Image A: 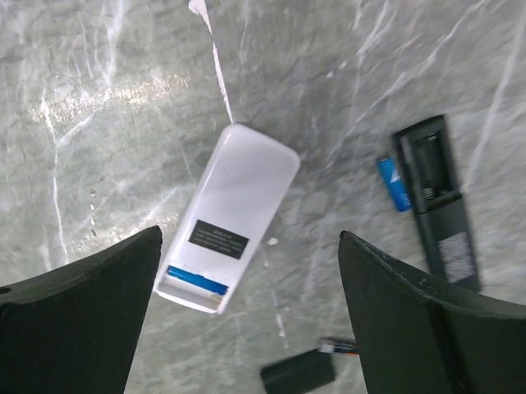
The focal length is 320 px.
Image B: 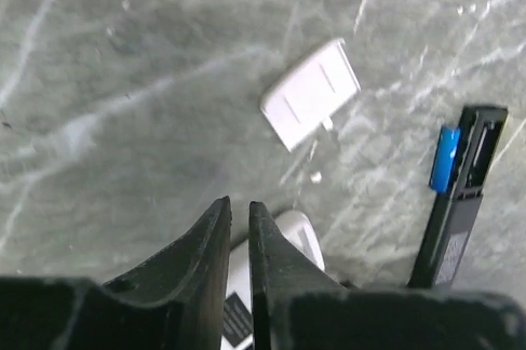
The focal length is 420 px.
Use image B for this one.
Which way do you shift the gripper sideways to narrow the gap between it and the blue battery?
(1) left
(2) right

2

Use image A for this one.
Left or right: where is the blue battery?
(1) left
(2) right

2

